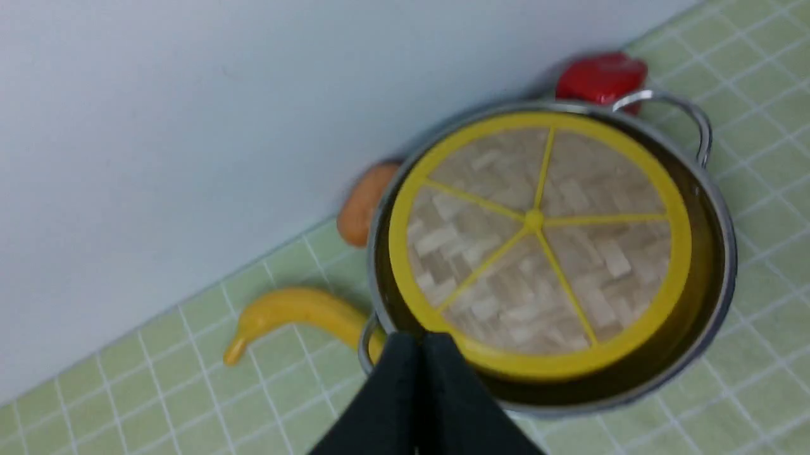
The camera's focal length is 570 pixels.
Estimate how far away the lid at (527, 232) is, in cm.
42.7
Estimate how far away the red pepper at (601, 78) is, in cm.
49.0
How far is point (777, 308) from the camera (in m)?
0.460
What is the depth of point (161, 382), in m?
0.540
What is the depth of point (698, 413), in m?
0.442
